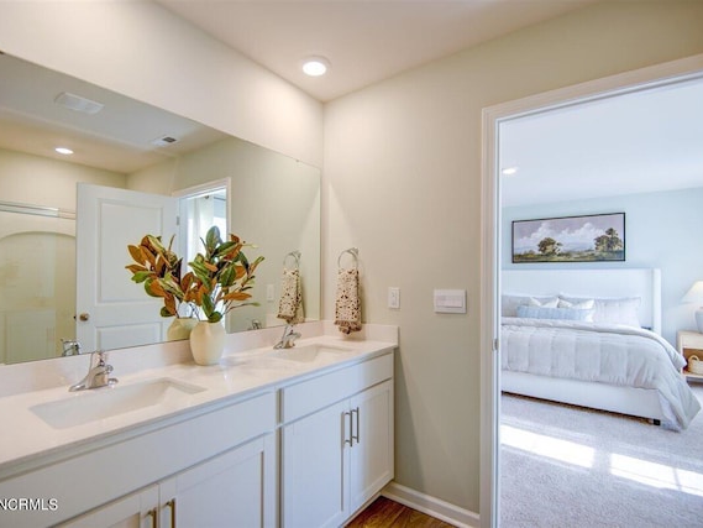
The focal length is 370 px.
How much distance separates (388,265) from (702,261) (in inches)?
190

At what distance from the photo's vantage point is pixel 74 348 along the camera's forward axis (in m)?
1.33

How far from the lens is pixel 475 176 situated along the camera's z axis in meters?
1.90

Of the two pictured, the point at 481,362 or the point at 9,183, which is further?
the point at 481,362

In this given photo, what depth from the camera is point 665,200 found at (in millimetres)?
4937

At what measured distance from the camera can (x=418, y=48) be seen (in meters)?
1.92

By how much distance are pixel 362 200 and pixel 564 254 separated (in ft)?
14.7

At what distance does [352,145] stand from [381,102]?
0.99 ft

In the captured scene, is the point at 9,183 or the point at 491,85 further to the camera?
the point at 491,85

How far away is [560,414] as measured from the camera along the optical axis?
11.3 feet

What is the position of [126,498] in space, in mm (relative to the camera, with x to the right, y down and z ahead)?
(-598, 623, 969)

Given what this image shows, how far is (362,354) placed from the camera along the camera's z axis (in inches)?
73.2

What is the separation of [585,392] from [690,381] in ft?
6.79

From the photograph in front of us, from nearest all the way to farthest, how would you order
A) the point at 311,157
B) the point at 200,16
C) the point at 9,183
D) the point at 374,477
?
the point at 9,183 → the point at 200,16 → the point at 374,477 → the point at 311,157

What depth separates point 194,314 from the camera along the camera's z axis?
1.73 m

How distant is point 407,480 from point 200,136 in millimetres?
2106

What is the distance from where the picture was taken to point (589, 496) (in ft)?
7.22

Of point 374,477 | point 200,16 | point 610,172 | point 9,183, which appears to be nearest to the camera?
point 9,183

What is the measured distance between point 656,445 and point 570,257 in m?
3.15

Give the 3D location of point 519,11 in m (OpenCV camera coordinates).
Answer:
(0.74, -1.12, 1.66)

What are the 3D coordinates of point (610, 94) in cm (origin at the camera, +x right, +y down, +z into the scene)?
(108, -71, 158)

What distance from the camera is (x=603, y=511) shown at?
6.79ft

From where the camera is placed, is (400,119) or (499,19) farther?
(400,119)
